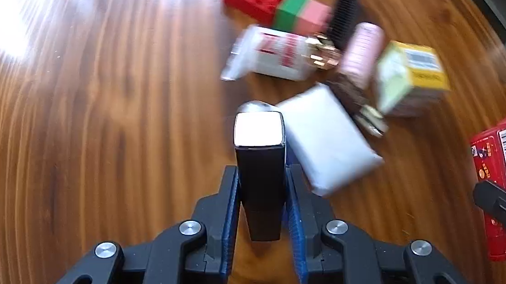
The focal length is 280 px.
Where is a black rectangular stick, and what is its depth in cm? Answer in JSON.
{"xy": [260, 163], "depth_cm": 9.5}
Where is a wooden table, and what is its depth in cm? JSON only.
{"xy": [82, 95], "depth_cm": 20.8}
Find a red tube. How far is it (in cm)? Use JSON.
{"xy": [494, 158], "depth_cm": 12.8}
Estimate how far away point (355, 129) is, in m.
0.20
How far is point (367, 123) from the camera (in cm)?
20.9
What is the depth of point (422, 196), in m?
0.20
